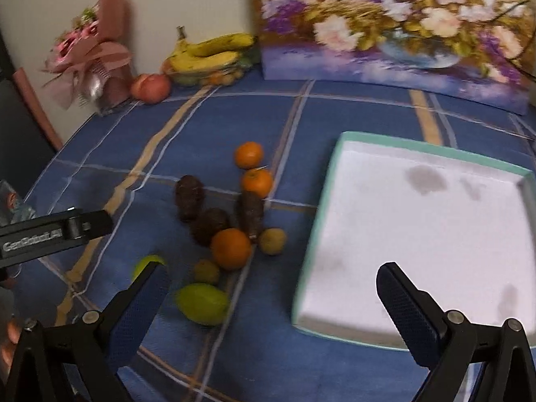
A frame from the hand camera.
Which is farther away in this picture, the woven blue checked cloth at 247,378 or the big orange at 229,244?

the big orange

would the big orange at 229,244 be more than 20 millimetres across

yes

